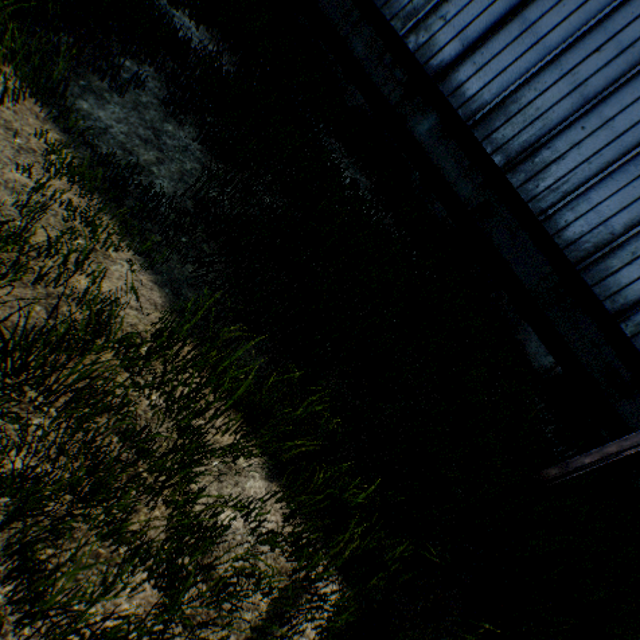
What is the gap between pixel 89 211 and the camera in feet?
11.9

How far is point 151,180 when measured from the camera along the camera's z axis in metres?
4.34

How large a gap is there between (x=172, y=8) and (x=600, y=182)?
30.3ft

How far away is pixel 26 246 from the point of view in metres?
3.19

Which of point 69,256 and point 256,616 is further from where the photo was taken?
point 69,256

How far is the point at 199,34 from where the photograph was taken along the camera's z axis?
7.73 metres

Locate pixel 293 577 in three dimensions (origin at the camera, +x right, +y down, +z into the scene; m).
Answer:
(-0.17, 1.84, 3.04)

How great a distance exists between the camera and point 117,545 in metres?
2.48

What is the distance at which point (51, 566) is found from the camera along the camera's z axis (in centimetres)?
224

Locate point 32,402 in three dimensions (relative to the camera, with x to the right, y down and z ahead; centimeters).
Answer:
(-164, 48, 263)

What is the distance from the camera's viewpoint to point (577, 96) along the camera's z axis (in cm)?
947

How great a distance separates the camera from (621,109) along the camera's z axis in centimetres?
915

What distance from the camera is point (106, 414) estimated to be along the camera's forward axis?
9.41 ft

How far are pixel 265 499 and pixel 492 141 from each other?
1010 centimetres

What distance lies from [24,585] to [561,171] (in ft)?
37.1

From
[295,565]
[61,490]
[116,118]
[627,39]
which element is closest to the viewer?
[61,490]

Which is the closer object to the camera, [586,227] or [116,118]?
[116,118]

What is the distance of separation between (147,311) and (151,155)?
2.12 metres

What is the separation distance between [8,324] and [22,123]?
2027mm

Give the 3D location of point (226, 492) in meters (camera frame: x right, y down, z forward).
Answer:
(-0.65, 1.23, 3.09)

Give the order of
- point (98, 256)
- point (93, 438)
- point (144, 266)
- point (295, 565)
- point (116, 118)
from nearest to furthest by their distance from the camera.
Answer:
point (93, 438), point (295, 565), point (98, 256), point (144, 266), point (116, 118)

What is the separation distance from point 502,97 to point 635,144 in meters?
3.14
